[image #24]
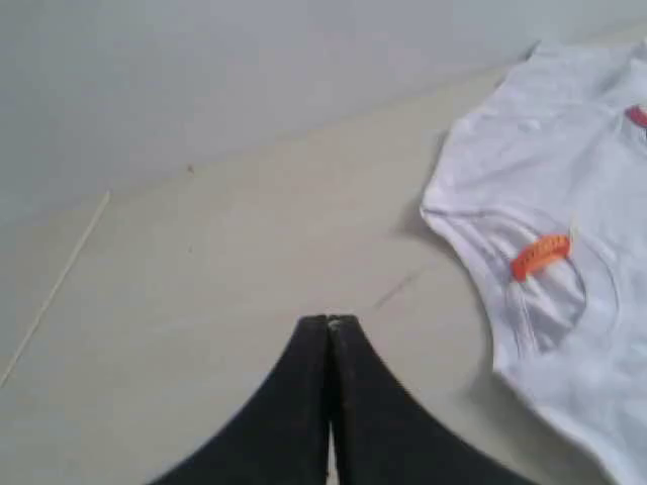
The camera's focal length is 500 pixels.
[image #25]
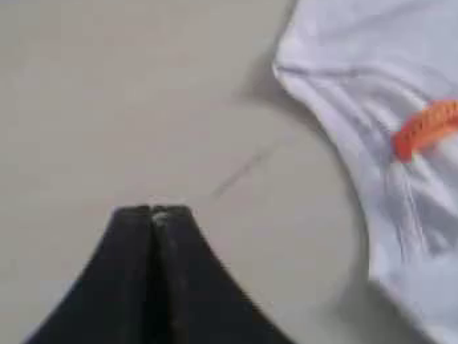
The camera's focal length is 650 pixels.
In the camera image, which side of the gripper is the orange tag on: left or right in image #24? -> right
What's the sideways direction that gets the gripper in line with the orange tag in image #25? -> right
